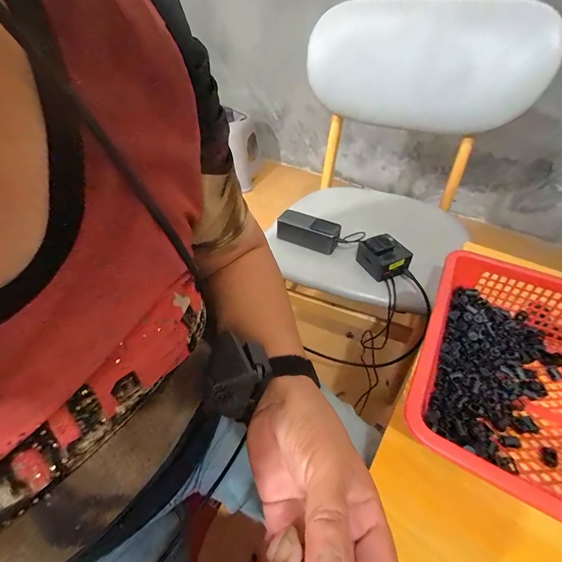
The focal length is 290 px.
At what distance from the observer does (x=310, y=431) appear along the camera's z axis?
0.178m

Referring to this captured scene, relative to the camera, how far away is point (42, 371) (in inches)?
5.55

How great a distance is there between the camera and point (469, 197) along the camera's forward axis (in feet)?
4.332

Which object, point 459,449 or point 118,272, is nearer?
point 118,272

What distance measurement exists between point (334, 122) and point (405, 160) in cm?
77.5

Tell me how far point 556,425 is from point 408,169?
132.9cm

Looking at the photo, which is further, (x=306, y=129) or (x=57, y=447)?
(x=306, y=129)

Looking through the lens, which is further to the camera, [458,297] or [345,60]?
[345,60]

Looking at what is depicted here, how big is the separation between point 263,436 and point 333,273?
0.445 metres

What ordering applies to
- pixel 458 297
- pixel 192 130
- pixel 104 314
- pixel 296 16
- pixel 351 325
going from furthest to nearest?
pixel 296 16
pixel 351 325
pixel 458 297
pixel 192 130
pixel 104 314

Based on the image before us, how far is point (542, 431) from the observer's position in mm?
265

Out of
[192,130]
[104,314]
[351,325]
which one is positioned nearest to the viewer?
[104,314]

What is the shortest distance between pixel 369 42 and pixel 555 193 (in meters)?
0.975

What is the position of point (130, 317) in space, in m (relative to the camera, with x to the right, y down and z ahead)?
(-0.087, 0.021, 0.170)

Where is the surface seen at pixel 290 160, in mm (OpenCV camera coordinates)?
(55, -704, 1706)

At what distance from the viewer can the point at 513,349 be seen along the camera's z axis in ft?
1.003

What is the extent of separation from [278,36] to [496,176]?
1.277 meters

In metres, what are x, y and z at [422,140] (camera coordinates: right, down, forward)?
(0.605, -0.600, 1.246)

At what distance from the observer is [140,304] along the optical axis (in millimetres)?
174

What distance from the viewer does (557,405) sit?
0.927 ft

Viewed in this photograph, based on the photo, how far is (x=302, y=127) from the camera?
5.248 ft

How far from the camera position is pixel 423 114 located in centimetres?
73.2

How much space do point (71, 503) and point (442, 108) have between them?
90.9cm
